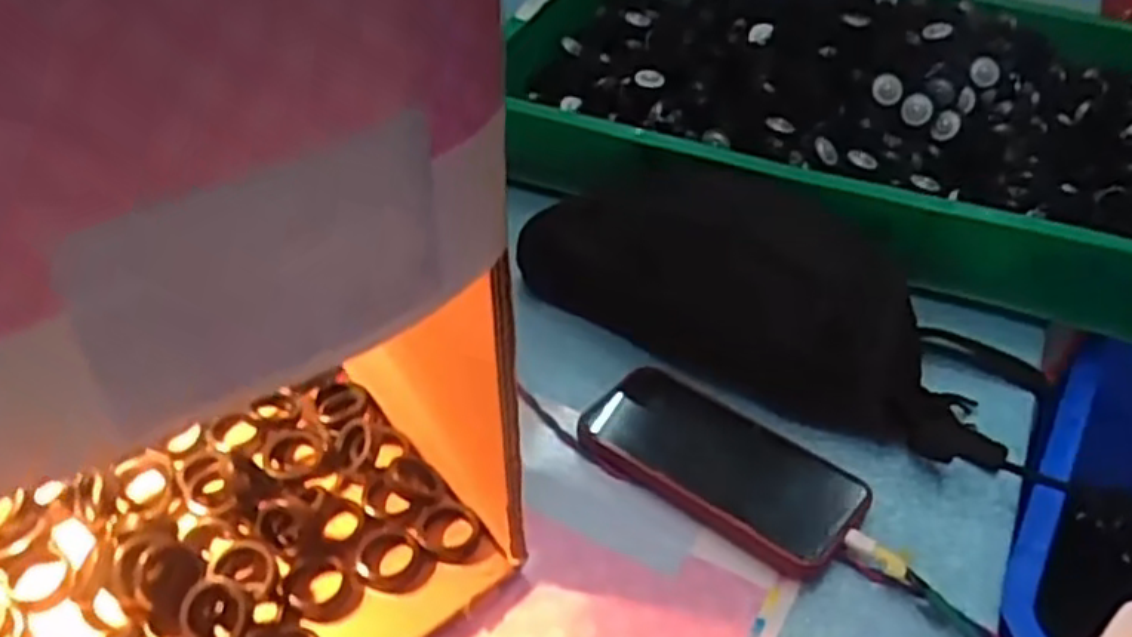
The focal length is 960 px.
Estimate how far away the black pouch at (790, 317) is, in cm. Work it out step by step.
Edges: (521, 227), (1009, 452)
Real size parallel to the image plane ≈ 35.0 cm
Size in the image = √((1009 − 521)² + (452 − 227)²) = 537 px
Depth = focal length × real size ÷ size in the image = 960 × 35.0 ÷ 537 = 62.6 cm
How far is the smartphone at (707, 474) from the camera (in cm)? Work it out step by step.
Edges: (601, 396), (842, 542)
Real size parallel to the image plane ≈ 16.4 cm
Size in the image = √((842 − 601)² + (542 − 396)²) = 282 px
Depth = focal length × real size ÷ size in the image = 960 × 16.4 ÷ 282 = 55.8 cm
